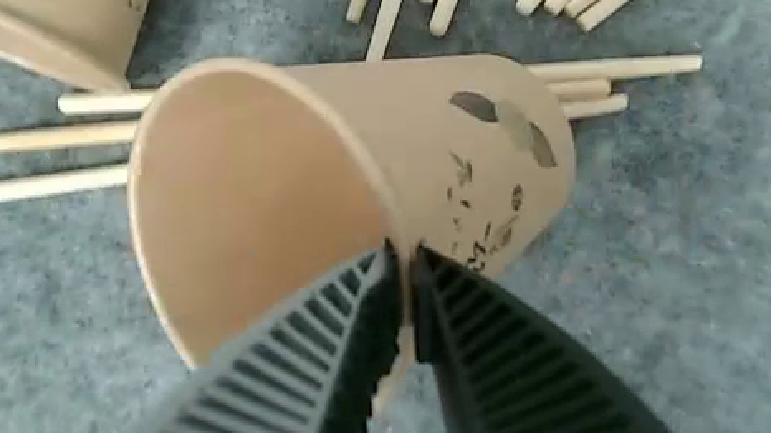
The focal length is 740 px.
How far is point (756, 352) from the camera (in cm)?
22.1
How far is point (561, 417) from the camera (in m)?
0.09
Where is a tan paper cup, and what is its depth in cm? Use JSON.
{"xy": [272, 174], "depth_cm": 17.5}
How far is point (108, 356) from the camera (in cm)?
21.9
